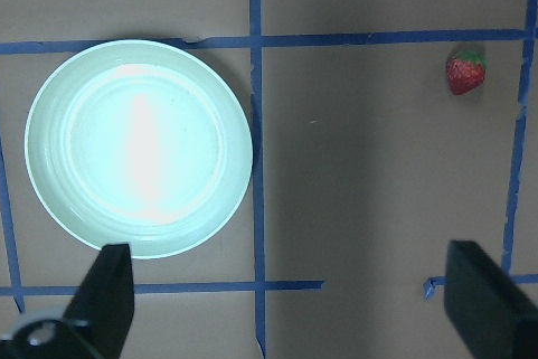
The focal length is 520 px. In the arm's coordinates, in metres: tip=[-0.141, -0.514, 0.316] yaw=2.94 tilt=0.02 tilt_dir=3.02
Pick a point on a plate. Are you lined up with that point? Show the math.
Plate: at (138, 140)
Where the gripper would land: (265, 102)
Error right in the image ≈ -0.115 m
Error up in the image ≈ -0.033 m
Image right, in the arm's axes = (cos(yaw), sin(yaw)) = (cos(2.94), sin(2.94)) = (-0.980, 0.200)
Image up, in the arm's axes = (-sin(yaw), cos(yaw)) = (-0.200, -0.980)
Move = error right × image right + error up × image up = -0.115 × (-0.980, 0.200) + (-0.033) × (-0.200, -0.980) = (0.119, 0.009) m
Target = tip + move = (-0.141, -0.514) + (0.119, 0.009) = (-0.022, -0.505) m
Length of the move = √(0.119² + 0.009²) = 0.119 m
Lined up (within 0.02 m)? 0.119 ≥ 0.02, so no
